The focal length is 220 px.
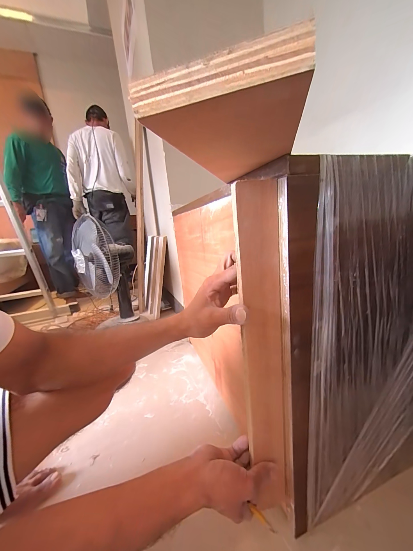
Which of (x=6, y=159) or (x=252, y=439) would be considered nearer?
(x=252, y=439)

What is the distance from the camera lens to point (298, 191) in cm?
24.7

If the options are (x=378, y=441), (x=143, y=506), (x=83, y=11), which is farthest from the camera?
(x=83, y=11)

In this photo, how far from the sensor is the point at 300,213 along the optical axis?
0.839 feet

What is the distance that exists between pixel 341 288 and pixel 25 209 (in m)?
2.056

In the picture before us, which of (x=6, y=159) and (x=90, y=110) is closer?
(x=6, y=159)

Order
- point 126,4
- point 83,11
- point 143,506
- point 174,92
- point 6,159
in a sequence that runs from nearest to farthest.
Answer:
point 174,92, point 143,506, point 126,4, point 6,159, point 83,11

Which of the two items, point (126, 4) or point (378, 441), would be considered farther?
point (126, 4)

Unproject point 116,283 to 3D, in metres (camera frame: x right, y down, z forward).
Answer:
(-0.440, 0.039, 1.081)

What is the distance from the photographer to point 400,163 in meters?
0.294

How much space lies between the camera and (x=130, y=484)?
0.906 ft

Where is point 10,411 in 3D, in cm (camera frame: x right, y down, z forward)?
(-30.1, 20.8, 33.8)

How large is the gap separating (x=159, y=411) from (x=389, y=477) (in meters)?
0.550

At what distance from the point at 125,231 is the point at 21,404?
5.575ft

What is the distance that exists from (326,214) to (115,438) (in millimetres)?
715

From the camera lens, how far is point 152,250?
1.514 metres

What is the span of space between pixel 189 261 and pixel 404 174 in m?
0.570

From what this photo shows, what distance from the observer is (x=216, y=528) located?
38.5cm

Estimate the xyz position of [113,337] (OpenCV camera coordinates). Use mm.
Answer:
(-142, 95, 336)

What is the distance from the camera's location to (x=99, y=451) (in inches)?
21.78

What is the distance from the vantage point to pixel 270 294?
282 mm

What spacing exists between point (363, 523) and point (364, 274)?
42.9 cm

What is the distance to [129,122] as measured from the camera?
1.871 metres
